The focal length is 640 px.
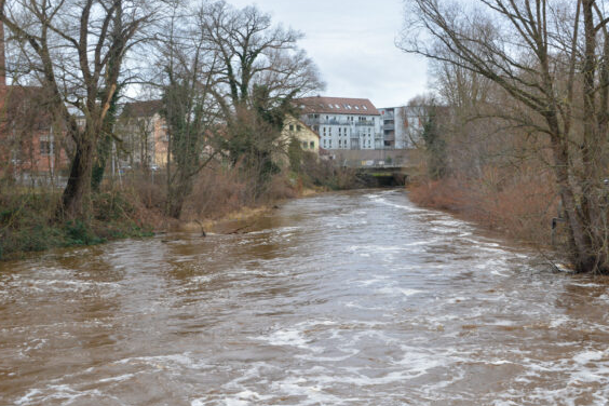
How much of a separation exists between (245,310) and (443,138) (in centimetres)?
3172

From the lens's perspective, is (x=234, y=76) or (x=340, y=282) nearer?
(x=340, y=282)

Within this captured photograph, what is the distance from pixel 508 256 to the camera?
753 inches

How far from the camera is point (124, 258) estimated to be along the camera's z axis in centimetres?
2021

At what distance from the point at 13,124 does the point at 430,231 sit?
16032 mm

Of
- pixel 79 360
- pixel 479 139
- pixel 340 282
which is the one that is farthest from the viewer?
pixel 479 139

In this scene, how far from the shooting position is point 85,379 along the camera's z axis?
8.66 m

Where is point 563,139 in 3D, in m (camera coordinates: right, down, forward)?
(6.09, -1.48, 14.66)

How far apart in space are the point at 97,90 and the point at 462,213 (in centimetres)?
2083

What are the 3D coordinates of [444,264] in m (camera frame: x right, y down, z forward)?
(3.95, 1.72, 17.84)

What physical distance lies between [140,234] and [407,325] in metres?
16.6

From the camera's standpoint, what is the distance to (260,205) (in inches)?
1593

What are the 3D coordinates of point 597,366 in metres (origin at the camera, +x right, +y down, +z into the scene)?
(4.08, 2.28, 8.72)

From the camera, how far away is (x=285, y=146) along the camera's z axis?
46.4 m

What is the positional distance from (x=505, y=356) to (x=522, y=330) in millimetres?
1578

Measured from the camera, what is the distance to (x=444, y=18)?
1522 centimetres

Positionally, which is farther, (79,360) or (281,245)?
(281,245)

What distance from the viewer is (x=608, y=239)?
1493cm

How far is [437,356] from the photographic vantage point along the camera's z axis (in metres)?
9.39

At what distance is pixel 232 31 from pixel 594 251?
104ft

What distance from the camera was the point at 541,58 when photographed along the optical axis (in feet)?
47.4

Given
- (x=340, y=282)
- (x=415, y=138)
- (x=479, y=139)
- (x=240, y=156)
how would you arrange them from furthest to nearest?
(x=415, y=138) > (x=240, y=156) > (x=479, y=139) > (x=340, y=282)

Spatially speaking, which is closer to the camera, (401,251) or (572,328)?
(572,328)
